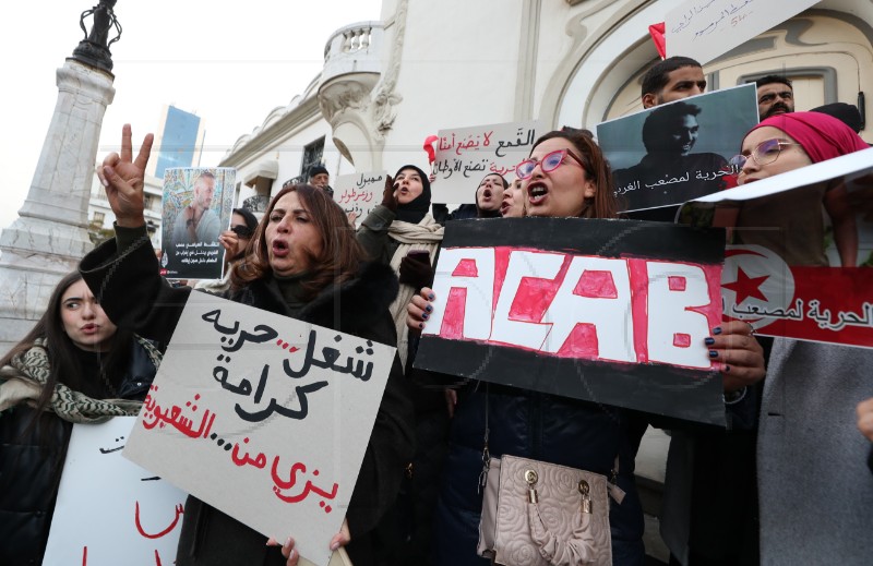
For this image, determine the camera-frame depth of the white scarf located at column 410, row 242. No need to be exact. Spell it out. One hundred seventy centimetres.
